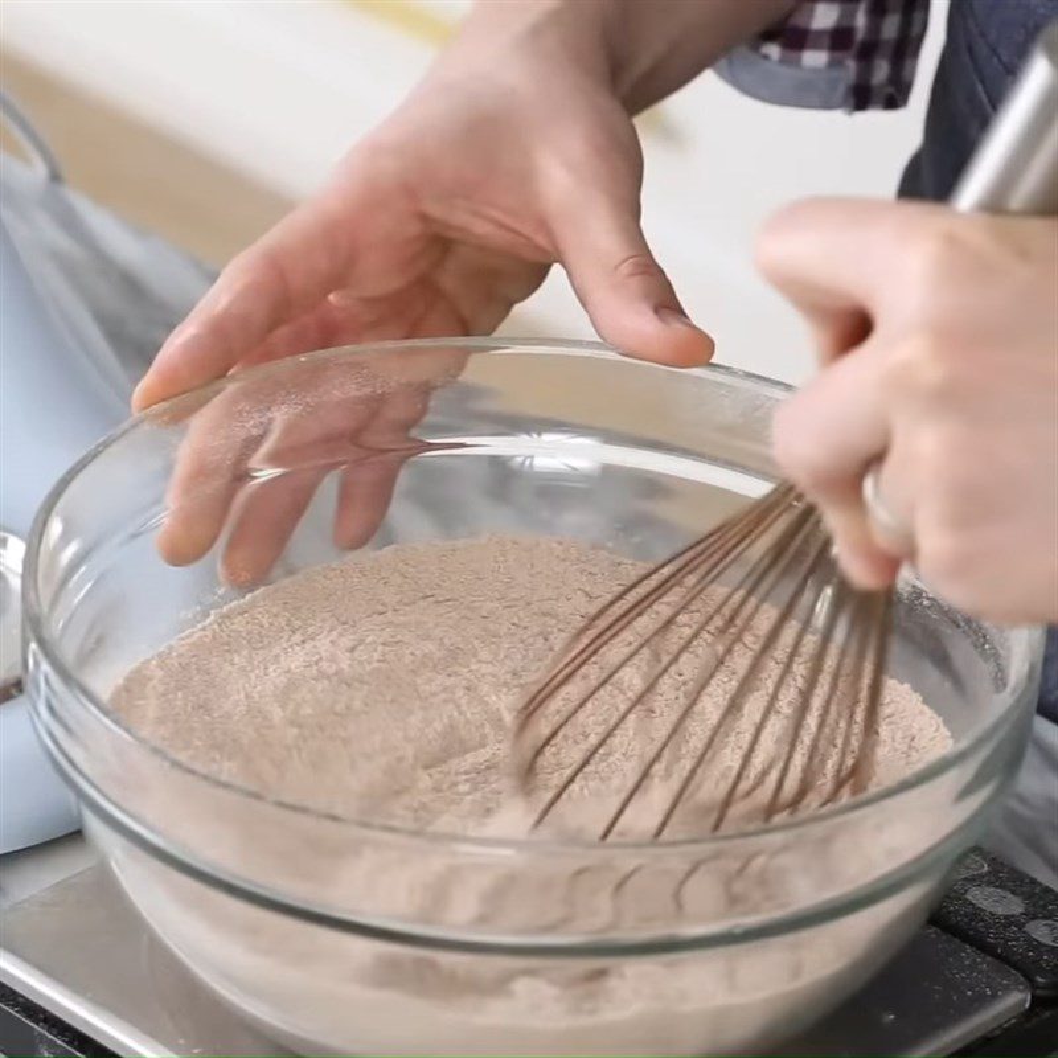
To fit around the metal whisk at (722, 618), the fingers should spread 6.6 cm.
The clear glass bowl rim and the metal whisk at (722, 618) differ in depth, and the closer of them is the clear glass bowl rim.
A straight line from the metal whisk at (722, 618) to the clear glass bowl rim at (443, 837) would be 18.8 cm long.
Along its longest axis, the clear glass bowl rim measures 21.1 cm.
